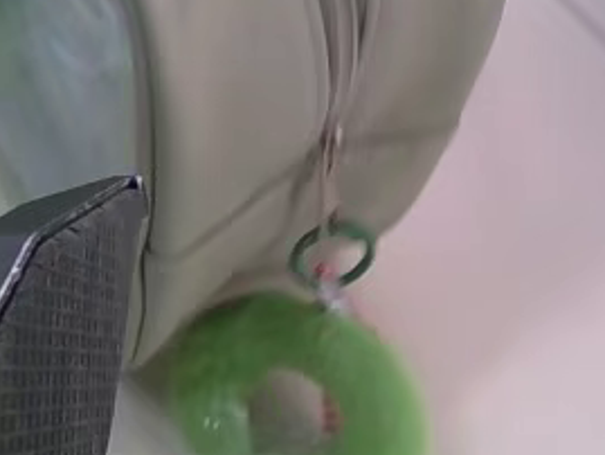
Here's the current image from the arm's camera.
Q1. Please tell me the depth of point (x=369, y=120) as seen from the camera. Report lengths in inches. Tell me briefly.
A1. 7.0 in from the camera.

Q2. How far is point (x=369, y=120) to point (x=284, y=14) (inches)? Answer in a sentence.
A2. They're about 1.3 in apart.

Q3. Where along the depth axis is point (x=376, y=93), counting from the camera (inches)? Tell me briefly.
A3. About 6.8 in.

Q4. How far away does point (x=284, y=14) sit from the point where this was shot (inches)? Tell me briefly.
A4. Estimated at 6.0 in.

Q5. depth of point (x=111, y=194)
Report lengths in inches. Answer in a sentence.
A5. I'd estimate 3.8 in.

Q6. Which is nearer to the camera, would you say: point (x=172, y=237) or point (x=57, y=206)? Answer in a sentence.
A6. I'd say point (x=57, y=206).

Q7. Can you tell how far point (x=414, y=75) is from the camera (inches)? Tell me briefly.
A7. Close to 7.0 in.

